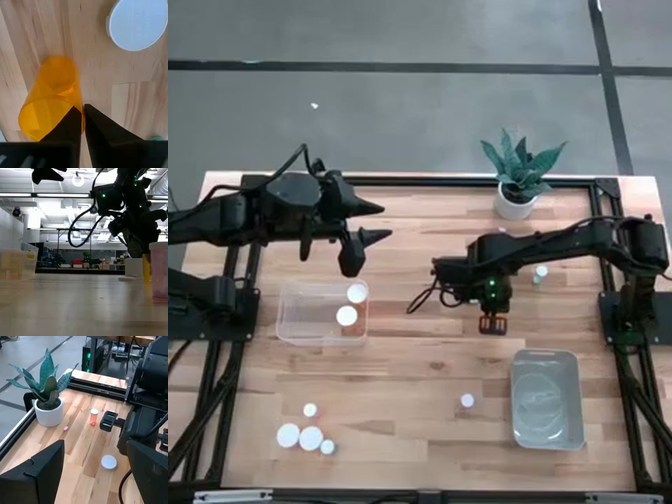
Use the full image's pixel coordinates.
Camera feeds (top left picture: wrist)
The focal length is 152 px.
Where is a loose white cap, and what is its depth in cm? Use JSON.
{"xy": [137, 23], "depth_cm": 11.7}
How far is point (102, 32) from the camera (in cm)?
12.8
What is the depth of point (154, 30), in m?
0.119
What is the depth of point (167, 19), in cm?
11.5
